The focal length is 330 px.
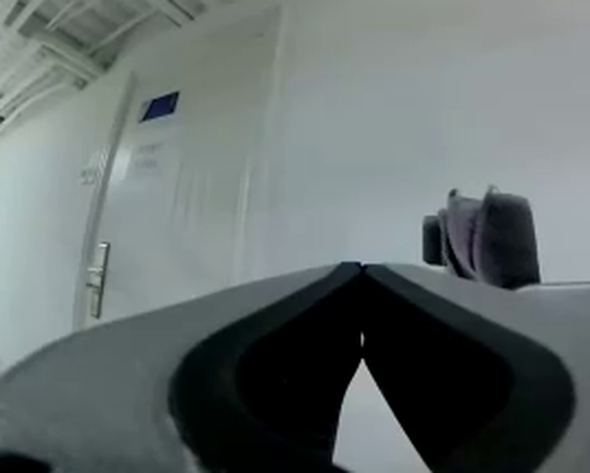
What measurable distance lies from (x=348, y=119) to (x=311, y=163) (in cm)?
17.7

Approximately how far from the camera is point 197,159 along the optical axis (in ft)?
4.245

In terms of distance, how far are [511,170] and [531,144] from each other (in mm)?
84

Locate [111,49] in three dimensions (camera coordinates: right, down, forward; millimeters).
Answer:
(-1420, -1238, 2080)

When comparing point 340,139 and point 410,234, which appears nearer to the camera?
point 410,234

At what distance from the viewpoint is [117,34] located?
183.0cm

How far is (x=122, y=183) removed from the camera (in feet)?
5.193

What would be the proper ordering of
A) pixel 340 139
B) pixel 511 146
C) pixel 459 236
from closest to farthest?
pixel 459 236 < pixel 511 146 < pixel 340 139

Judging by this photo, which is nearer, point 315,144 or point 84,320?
point 315,144

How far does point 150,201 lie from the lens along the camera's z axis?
1420 millimetres

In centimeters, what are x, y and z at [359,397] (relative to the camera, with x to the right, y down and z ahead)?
(14.2, 39.5, 82.7)

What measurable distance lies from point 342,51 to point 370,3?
8.84 inches

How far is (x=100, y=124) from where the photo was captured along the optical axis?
1897mm

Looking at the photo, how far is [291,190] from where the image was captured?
1025 millimetres

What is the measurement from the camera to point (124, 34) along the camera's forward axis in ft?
6.796

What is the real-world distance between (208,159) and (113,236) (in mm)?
659

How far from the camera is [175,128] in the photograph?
4.661 ft
